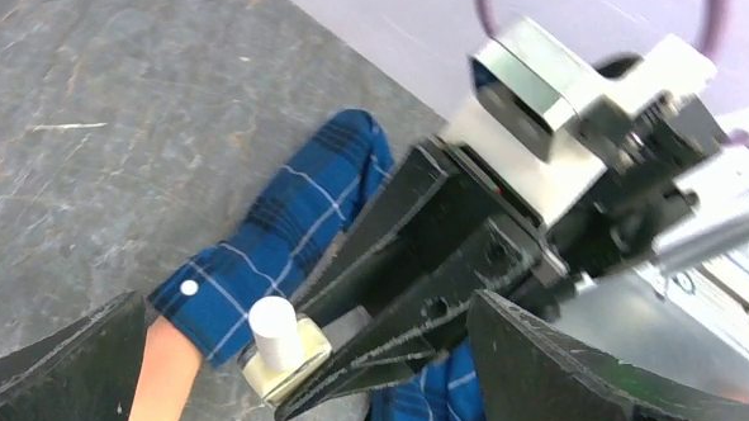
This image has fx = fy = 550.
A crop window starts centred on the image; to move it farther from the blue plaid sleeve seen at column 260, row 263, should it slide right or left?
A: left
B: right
B
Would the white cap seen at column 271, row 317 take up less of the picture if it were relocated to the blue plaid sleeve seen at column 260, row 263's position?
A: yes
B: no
A
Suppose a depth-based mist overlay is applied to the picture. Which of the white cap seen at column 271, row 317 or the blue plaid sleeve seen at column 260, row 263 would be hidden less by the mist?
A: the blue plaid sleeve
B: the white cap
B
